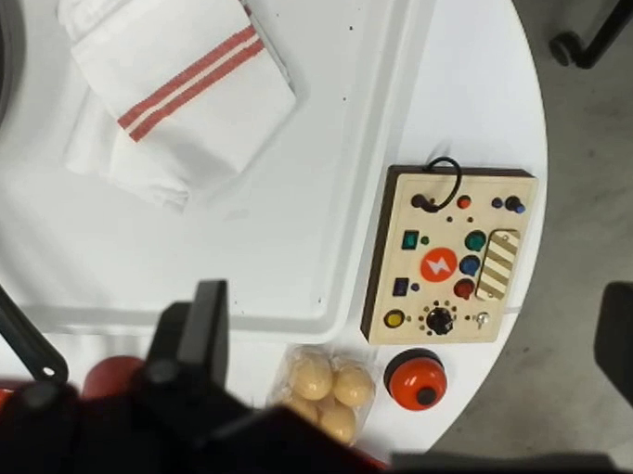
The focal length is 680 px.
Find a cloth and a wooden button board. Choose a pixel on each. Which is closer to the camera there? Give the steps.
Cloth: pixel (188, 103), depth ≈ 57.8 cm
Wooden button board: pixel (444, 259), depth ≈ 69.8 cm
Compare the depths: 57.8 < 69.8
Answer: cloth
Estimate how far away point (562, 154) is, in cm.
159.1
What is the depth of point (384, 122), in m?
0.639
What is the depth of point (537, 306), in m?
1.768
